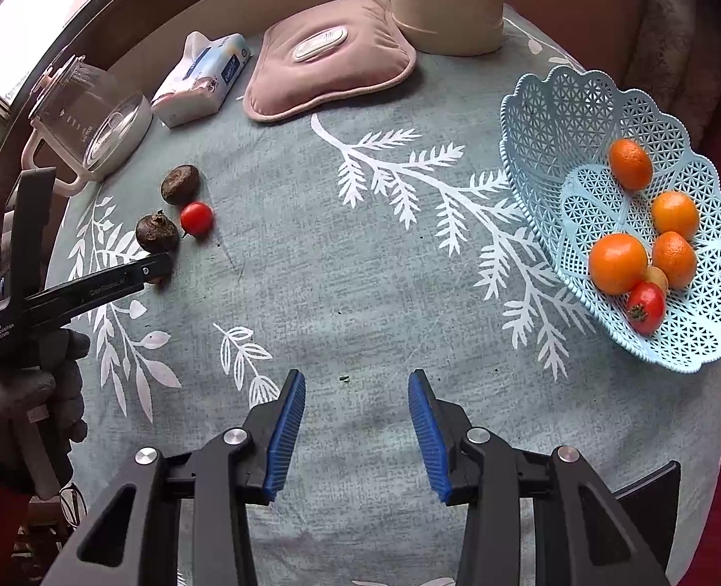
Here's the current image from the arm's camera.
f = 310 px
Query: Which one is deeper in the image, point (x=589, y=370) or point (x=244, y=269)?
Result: point (x=244, y=269)
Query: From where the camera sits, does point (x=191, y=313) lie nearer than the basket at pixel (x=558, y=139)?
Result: no
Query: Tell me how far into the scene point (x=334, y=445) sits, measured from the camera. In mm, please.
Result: 166
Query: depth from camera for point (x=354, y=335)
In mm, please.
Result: 182
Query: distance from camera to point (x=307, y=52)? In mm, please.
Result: 229
